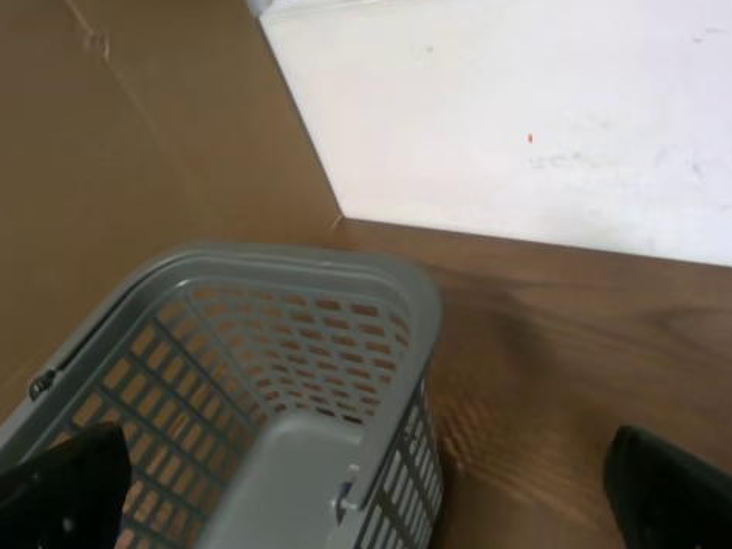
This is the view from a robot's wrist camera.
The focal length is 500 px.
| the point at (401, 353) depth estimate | 15.4 in |
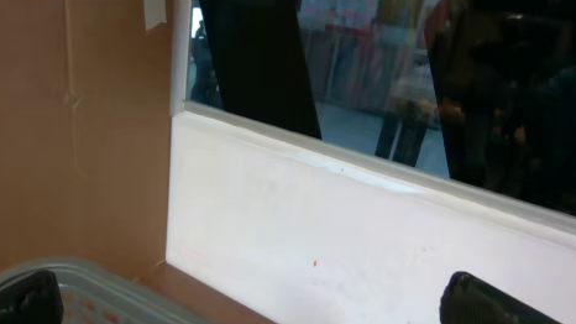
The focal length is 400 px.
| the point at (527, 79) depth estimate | 21.1 in |
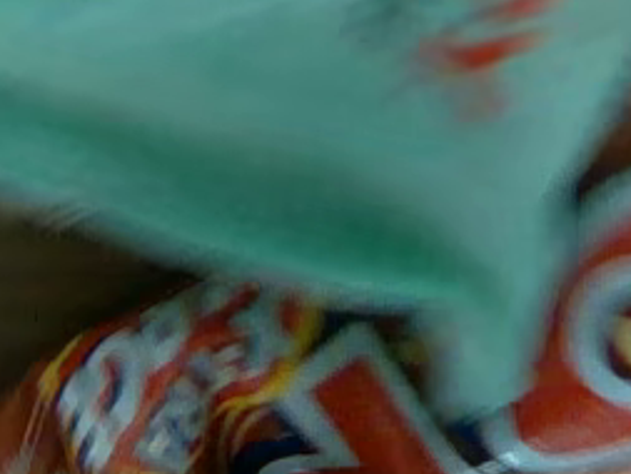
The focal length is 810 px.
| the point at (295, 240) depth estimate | 2.6 in |
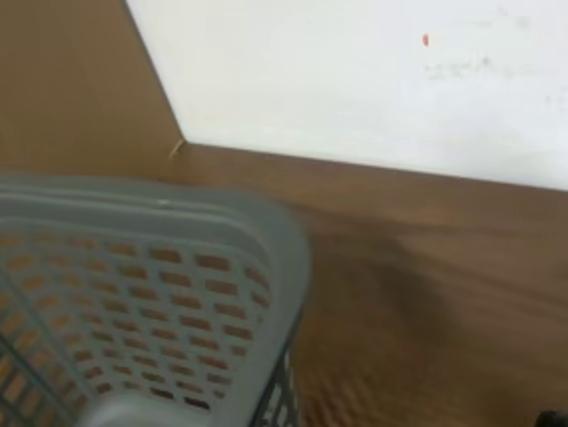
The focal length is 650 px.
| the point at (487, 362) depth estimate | 22.6 in |
